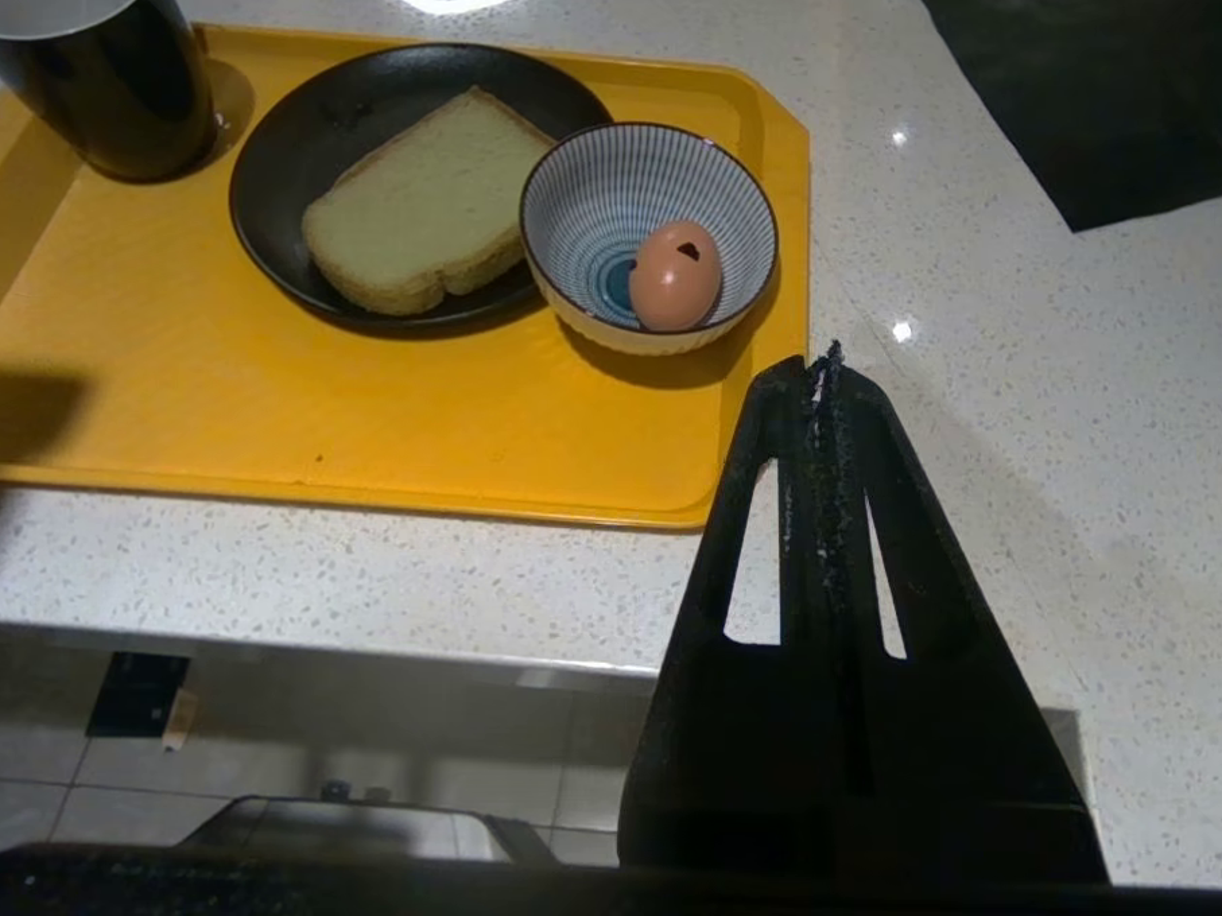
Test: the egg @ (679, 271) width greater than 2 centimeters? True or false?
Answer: true
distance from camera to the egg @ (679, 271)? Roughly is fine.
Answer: Close to 0.38 meters.
